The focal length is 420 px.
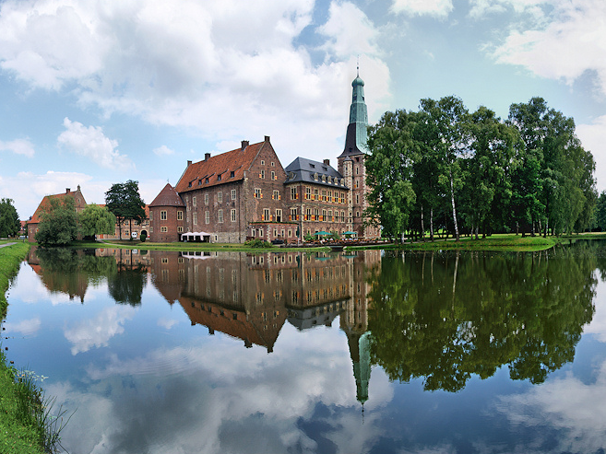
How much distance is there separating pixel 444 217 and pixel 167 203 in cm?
4263

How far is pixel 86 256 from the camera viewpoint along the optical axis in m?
42.0

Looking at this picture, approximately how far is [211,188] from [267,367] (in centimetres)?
5821

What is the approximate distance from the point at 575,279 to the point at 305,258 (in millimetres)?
20159

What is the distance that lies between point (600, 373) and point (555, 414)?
2.19 m

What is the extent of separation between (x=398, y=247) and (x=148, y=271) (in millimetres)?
25180

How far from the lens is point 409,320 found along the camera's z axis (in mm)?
10930

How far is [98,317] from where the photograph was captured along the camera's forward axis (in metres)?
13.2

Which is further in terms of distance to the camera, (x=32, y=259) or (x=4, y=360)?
(x=32, y=259)

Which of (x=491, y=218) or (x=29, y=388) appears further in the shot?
(x=491, y=218)

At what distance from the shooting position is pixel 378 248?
45288 mm

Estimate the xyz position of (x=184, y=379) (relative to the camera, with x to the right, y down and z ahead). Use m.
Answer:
(-2.07, 2.71, 7.71)

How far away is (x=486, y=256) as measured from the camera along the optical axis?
3075 cm

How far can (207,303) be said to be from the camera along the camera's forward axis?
14831 millimetres

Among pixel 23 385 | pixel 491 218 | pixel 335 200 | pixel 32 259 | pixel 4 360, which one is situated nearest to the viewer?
pixel 23 385

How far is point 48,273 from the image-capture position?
1010 inches

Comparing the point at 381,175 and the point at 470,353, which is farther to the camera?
the point at 381,175

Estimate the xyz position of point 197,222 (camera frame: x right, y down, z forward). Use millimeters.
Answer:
(-16133, -746, 67510)

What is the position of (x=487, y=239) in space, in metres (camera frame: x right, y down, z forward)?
(19.57, 1.35, 43.12)

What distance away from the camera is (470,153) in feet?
134

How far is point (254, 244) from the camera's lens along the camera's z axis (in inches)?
1943

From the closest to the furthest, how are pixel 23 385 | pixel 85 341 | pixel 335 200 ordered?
pixel 23 385
pixel 85 341
pixel 335 200

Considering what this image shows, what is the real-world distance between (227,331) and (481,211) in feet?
117
